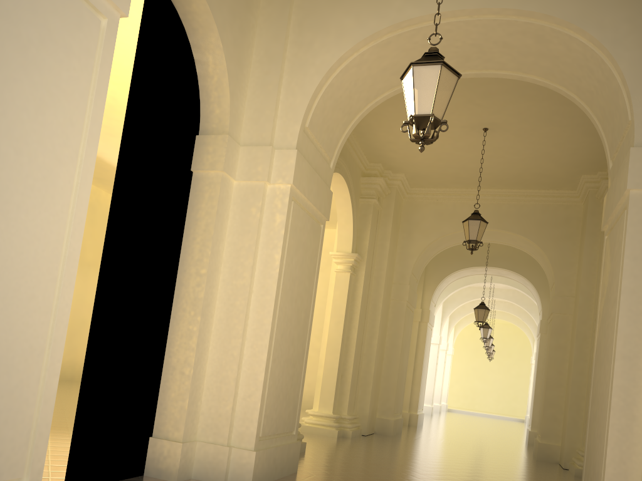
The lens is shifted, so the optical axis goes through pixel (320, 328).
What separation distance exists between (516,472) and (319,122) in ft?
24.4

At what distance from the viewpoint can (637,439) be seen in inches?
201

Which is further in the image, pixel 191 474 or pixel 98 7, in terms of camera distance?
pixel 191 474

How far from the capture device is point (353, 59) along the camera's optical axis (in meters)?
6.70

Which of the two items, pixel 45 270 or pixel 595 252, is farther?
pixel 595 252

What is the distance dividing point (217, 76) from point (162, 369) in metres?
3.44

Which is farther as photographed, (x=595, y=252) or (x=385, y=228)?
(x=385, y=228)

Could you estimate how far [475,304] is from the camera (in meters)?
31.0

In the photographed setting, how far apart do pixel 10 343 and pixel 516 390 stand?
38.8 meters

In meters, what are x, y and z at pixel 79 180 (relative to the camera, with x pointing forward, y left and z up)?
(3.43, 1.51, 0.93)

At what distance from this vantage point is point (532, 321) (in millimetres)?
29915

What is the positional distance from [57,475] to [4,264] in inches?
136

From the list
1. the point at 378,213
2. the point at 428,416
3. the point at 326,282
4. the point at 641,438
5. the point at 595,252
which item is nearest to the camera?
the point at 641,438

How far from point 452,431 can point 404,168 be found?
30.9ft

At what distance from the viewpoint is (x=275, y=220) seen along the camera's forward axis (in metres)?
6.55

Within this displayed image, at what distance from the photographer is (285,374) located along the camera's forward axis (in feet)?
22.9

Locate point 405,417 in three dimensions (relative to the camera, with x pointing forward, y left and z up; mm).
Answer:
(18537, -2868, -3022)

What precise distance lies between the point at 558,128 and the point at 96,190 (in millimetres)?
14917

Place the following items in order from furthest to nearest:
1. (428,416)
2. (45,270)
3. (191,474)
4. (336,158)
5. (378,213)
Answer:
(428,416)
(378,213)
(336,158)
(191,474)
(45,270)

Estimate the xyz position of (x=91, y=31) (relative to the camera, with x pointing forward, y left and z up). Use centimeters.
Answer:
(339, 142, 183)

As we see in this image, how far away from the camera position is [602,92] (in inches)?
244

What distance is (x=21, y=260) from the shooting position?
3.07 meters

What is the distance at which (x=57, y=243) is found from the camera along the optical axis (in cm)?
331
